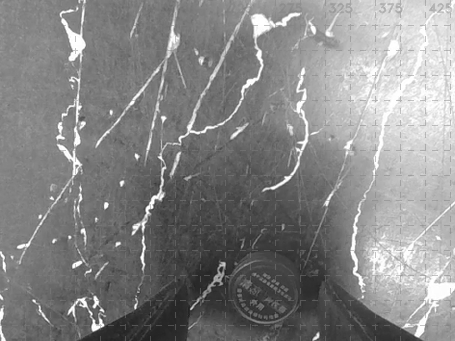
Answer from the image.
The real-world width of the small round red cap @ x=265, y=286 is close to 1.0 inches.
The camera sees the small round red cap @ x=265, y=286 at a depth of 5.7 inches.
